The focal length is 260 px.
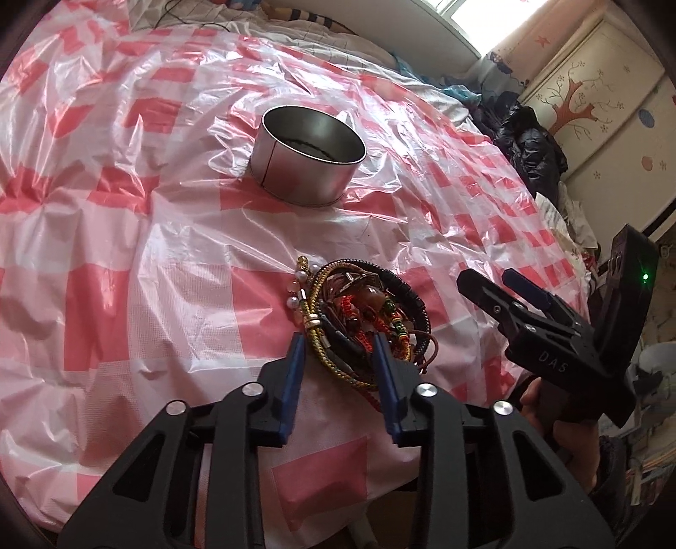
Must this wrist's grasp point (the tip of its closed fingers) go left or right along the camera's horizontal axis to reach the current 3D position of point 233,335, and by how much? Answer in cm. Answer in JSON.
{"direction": "left", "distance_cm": 4.9}

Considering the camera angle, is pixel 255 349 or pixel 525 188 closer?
pixel 255 349

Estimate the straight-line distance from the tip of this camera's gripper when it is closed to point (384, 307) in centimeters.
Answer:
4.5

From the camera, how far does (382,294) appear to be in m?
0.164

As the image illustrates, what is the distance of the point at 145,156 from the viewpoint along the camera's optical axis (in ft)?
0.529

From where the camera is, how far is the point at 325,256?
195 mm

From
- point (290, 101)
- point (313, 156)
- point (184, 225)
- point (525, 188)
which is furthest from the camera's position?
point (525, 188)

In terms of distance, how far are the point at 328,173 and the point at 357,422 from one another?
0.176 meters

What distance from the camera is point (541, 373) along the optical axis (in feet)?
0.333

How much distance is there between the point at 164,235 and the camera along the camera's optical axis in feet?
0.427

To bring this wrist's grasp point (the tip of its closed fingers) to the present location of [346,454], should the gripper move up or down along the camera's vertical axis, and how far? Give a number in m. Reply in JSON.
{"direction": "down", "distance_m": 0.062}

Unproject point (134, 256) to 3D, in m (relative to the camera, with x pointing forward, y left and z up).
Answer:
(0.111, 0.110, 0.010)

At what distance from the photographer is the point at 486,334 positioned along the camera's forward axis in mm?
222

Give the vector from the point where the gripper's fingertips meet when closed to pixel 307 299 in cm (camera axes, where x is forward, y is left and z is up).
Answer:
(0.8, 1.5, 2.2)

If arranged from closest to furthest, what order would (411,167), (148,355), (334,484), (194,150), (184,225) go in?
1. (148,355)
2. (334,484)
3. (184,225)
4. (194,150)
5. (411,167)

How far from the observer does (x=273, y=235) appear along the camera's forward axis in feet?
0.581

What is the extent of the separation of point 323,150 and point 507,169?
0.778m

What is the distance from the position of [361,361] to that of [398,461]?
0.251 ft

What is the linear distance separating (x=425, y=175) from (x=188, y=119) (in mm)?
333

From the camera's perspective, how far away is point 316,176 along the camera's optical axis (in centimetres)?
19.4

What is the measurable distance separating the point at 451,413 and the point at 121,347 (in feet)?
0.403

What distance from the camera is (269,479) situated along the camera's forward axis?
0.091m

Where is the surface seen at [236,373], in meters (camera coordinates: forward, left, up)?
(0.105, 0.044, -0.044)

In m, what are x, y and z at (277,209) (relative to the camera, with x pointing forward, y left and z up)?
(0.192, 0.045, 0.050)

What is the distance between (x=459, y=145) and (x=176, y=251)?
2.727 ft

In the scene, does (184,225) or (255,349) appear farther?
(184,225)

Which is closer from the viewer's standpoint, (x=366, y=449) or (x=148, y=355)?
(x=148, y=355)
